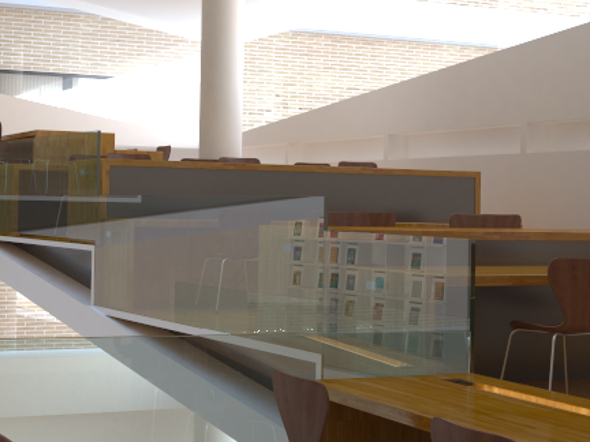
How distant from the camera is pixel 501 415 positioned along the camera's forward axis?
4003mm

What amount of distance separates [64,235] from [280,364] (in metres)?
4.46

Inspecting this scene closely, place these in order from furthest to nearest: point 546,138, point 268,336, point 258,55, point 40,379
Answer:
1. point 258,55
2. point 546,138
3. point 268,336
4. point 40,379

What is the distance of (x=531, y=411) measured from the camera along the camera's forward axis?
4104 mm

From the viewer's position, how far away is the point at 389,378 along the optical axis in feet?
15.7

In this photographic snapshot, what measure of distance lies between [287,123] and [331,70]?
3.29ft

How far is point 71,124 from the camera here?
15.5 meters

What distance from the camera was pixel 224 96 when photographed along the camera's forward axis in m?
11.8

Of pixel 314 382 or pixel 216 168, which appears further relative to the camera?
pixel 216 168

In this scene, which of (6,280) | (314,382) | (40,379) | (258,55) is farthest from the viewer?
(258,55)

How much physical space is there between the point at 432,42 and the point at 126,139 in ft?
17.3

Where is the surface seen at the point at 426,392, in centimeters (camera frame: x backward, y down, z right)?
(-445, 61, 47)

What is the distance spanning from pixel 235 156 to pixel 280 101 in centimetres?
310

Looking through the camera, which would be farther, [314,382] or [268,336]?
[268,336]

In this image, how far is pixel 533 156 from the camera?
34.3 feet

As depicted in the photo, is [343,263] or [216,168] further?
[216,168]

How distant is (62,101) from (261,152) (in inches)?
107

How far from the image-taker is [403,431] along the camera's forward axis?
4.81 m

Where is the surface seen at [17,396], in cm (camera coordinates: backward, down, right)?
(-429, 63, -99)

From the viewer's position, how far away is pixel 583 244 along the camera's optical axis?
6.70 metres

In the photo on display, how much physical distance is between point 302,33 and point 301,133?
123 centimetres

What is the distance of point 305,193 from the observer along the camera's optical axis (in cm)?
911

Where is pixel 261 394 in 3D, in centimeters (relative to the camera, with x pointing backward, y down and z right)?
(-467, 66, -13)
